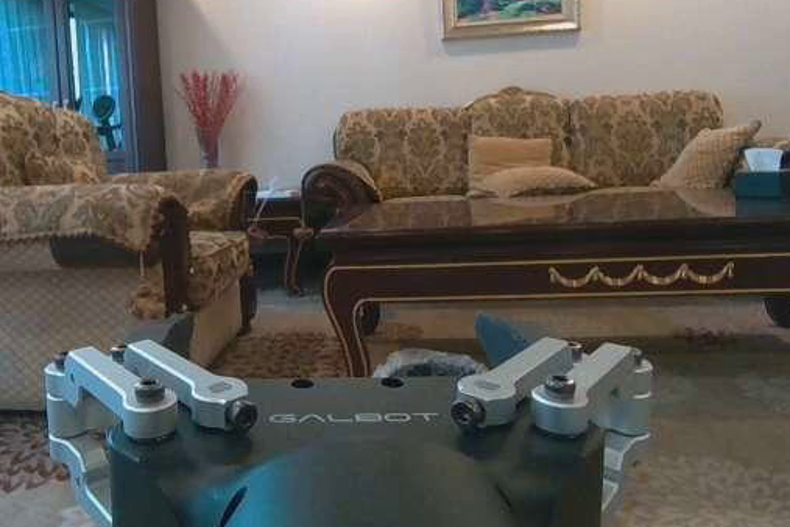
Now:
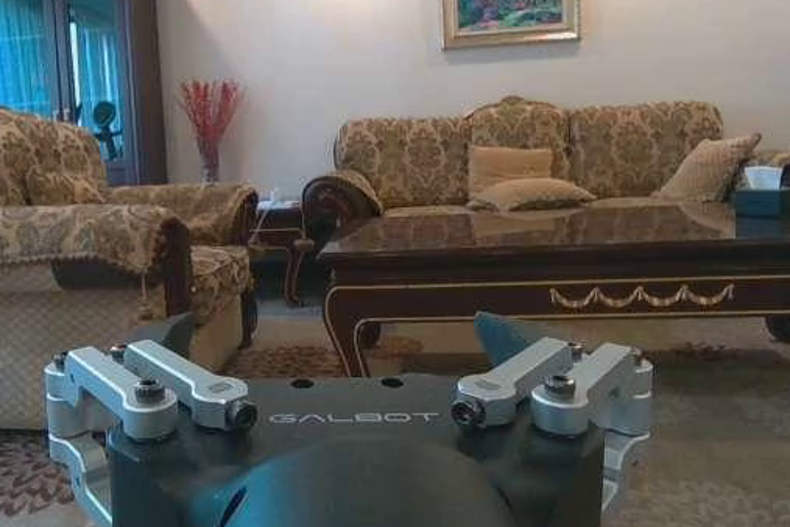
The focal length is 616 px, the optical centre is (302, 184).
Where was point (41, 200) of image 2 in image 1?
[39, 182]
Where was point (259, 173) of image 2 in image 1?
[258, 164]
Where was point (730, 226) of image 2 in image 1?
[729, 211]
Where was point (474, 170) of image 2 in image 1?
[473, 160]
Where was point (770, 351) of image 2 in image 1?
[769, 336]
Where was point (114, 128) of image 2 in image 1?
[114, 121]
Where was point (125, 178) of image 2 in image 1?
[124, 167]
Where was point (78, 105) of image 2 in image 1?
[78, 97]
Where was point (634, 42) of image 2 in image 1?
[634, 33]
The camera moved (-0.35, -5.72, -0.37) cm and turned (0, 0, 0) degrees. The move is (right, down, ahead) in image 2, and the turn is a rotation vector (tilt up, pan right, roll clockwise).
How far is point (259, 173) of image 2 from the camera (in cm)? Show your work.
Same point in image 1: (258, 164)
Lens distortion: small
Corrected for the turn = (258, 164) rotated by (0, 0, 0) degrees = (258, 164)
Shift in y = 164 - 173 = -9 px, too small to triangulate
Depth ≈ 394.4 cm
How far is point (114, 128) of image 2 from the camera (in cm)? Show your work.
Same point in image 1: (114, 121)
Lens distortion: small
Corrected for the turn = (114, 121) rotated by (0, 0, 0) degrees = (114, 121)
Shift in y = 121 - 128 = -7 px, too small to triangulate
Depth ≈ 374.8 cm
